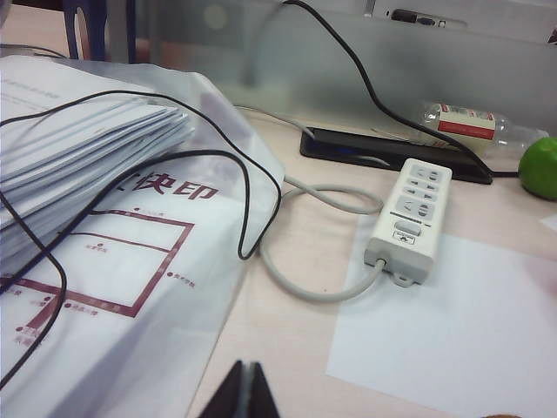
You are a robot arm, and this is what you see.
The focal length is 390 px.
Align with the white power strip at column 409, row 215: left or right? -> Horizontally, the white power strip at column 409, row 215 is offset from the gripper to the right.
In the approach direction, what's the distance between the fingertips and the white power strip at column 409, row 215? -> Counting only the direction the gripper points, the white power strip at column 409, row 215 is ahead of the jaw tips by 259 mm.
